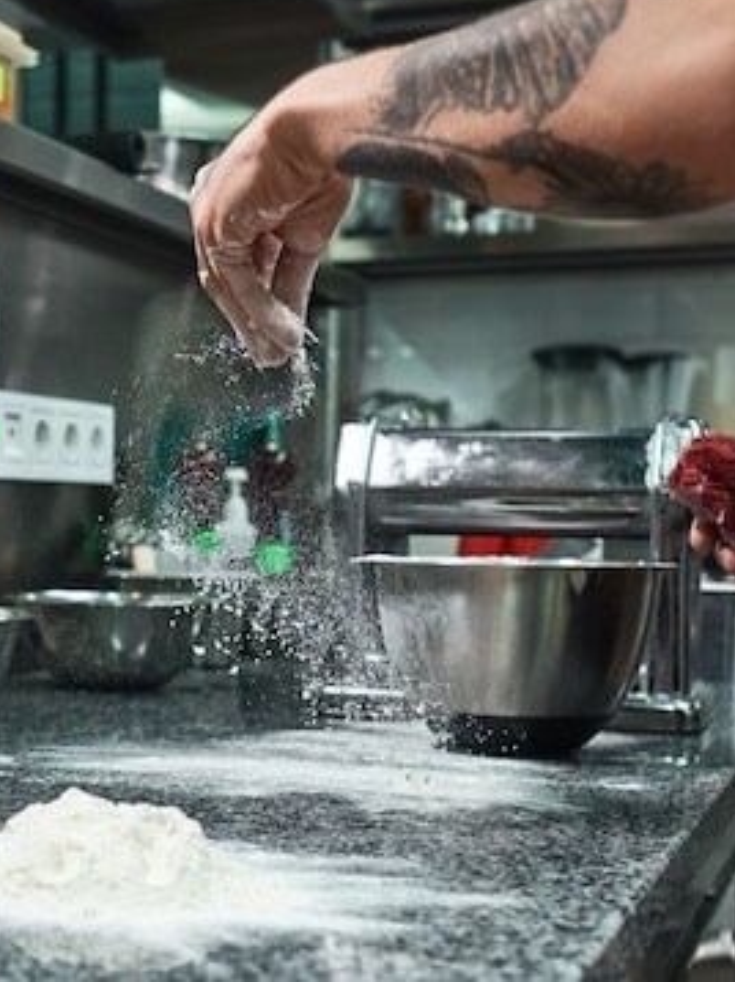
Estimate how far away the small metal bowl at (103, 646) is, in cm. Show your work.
Edges: (13, 604), (194, 611)
Physical size ≈ 23.0 cm
Size in the image = √((194 − 13)² + (611 − 604)²) = 181 px
Focal length ≈ 1570 px
Depth = focal length × physical size / size in the image = 1570 × 23.0 / 181 = 199.5 cm
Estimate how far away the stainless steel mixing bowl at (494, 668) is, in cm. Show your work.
Edges: (356, 564), (673, 572)
Physical size ≈ 29.9 cm
Size in the image = √((673 − 356)² + (572 − 564)²) = 317 px
Depth = focal length × physical size / size in the image = 1570 × 29.9 / 317 = 148.1 cm
